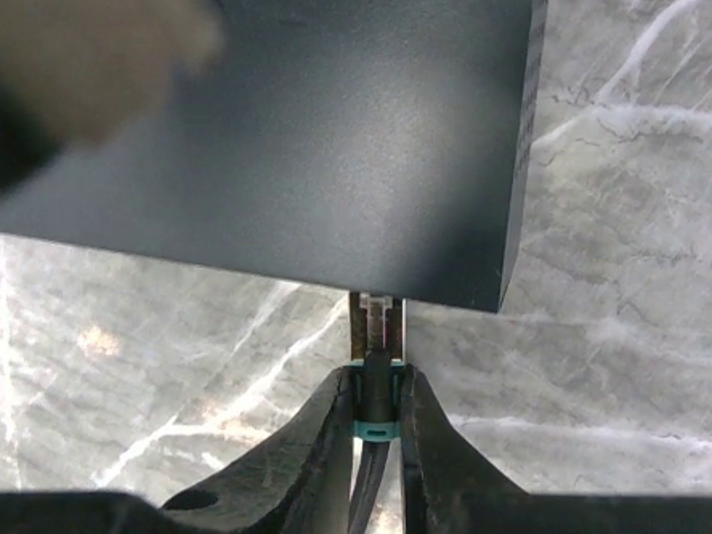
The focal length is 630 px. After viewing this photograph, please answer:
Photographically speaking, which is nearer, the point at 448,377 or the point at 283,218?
the point at 283,218

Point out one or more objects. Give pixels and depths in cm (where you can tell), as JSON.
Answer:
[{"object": "plug", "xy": [376, 326], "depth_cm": 13.6}, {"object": "dark cable", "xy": [366, 488]}, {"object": "dark-grey box", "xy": [275, 117], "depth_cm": 10.2}]

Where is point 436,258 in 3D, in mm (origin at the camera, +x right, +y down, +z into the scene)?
(13, -1, 102)

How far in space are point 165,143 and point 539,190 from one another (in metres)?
0.069

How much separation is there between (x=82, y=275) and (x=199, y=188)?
0.247ft

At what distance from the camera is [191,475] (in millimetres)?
194

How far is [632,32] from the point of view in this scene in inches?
4.08

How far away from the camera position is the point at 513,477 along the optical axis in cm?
15.1

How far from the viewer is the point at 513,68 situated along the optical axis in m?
0.088

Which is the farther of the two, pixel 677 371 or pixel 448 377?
pixel 448 377

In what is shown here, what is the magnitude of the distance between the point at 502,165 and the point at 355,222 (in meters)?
0.025

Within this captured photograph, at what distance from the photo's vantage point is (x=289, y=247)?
10.9cm

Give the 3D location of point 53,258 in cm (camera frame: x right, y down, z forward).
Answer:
(-8.1, -0.2, 17.4)

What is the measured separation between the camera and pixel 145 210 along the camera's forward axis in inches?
4.76

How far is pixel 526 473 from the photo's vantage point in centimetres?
15.0

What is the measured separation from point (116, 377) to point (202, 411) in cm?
2.8

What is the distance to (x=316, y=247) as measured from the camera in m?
0.107
